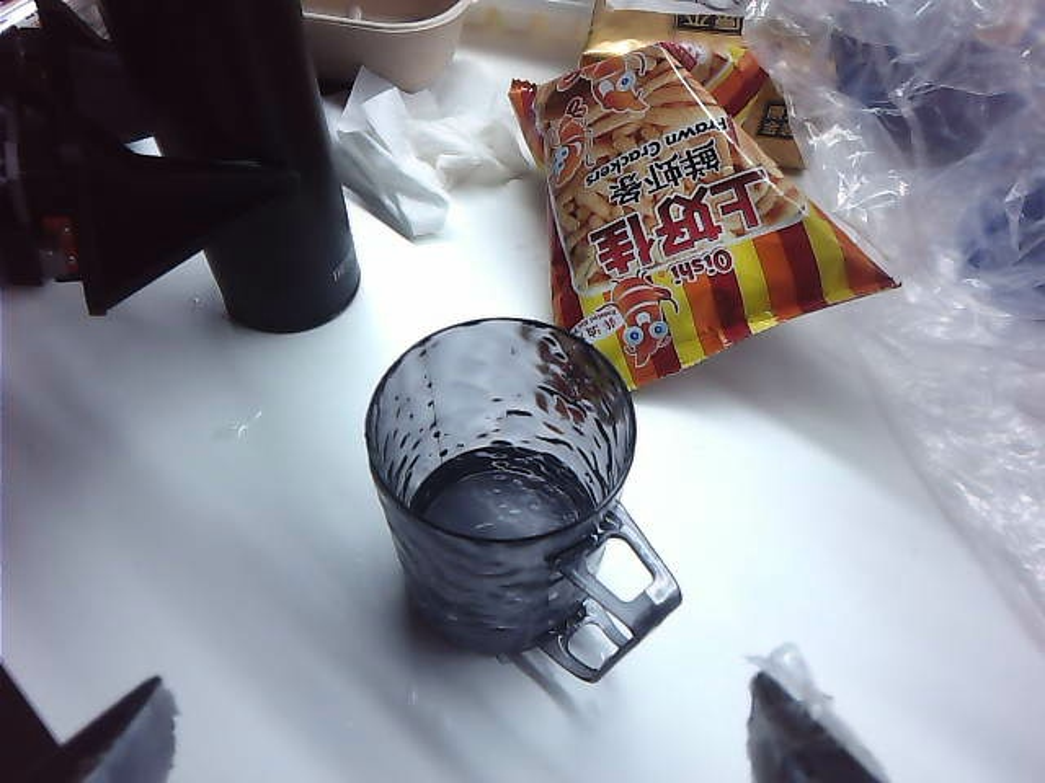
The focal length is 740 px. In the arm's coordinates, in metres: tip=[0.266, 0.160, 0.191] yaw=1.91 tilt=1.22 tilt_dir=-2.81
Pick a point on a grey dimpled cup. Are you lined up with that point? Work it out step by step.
Grey dimpled cup: pixel (502, 420)
Going straight down, the gripper lands: below the picture
Offset right in the picture ≈ 0.000 m
Offset up in the picture ≈ 0.128 m
Picture right, in the arm's axes = (cos(yaw), sin(yaw)) = (cos(1.91), sin(1.91)) = (-0.333, 0.943)
Picture up, in the arm's axes = (-sin(yaw), cos(yaw)) = (-0.943, -0.333)
Move = offset right × picture right + offset up × picture up = 0.000 × (-0.333, 0.943) + 0.128 × (-0.943, -0.333) = (-0.121, -0.043) m
Goal = tip + move = (0.266, 0.160) + (-0.121, -0.043) = (0.145, 0.117) m
Distance to move = √((-0.121)² + (-0.043)²) = 0.128 m
Lined up (within 0.02 m)? 0.128 ≥ 0.02, so no
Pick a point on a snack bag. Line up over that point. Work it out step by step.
Snack bag: pixel (688, 245)
Going straight down, the gripper lands: below the picture
Offset right in the picture ≈ 0.075 m
Offset up in the picture ≈ 0.218 m
Picture right, in the arm's axes = (cos(yaw), sin(yaw)) = (cos(1.91), sin(1.91)) = (-0.333, 0.943)
Picture up, in the arm's axes = (-sin(yaw), cos(yaw)) = (-0.943, -0.333)
Move = offset right × picture right + offset up × picture up = 0.075 × (-0.333, 0.943) + 0.218 × (-0.943, -0.333) = (-0.231, -0.002) m
Goal = tip + move = (0.266, 0.160) + (-0.231, -0.002) = (0.035, 0.158) m
Distance to move = √((-0.231)² + (-0.002)²) = 0.231 m
Lined up to begin with (within 0.02 m)? 0.231 ≥ 0.02, so no
